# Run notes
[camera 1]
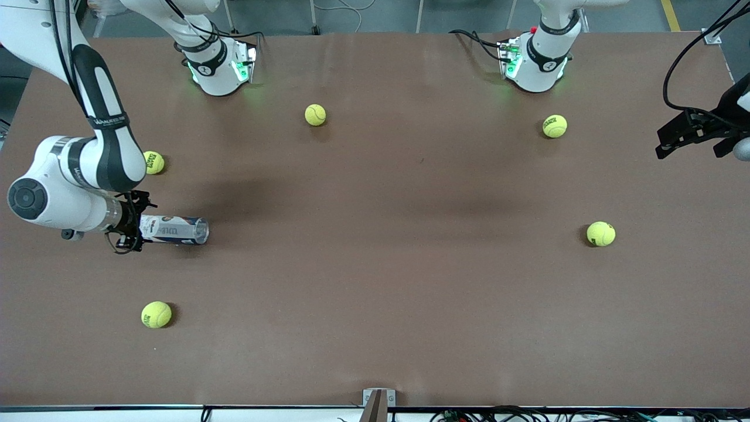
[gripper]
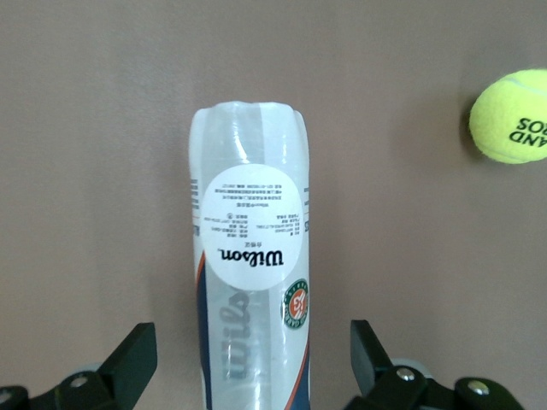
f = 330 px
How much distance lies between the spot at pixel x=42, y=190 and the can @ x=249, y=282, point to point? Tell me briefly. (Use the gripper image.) Estimated: 16.0 centimeters.
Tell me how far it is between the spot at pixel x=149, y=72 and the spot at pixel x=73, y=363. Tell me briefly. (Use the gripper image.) Around 21.7 centimeters.
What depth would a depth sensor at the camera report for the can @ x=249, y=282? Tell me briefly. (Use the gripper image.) Approximately 18.4 centimeters.
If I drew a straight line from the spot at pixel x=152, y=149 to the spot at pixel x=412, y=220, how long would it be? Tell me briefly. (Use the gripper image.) It comes to 21.3 centimeters.
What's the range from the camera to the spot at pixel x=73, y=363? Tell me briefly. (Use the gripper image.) That's 23.9 centimeters.
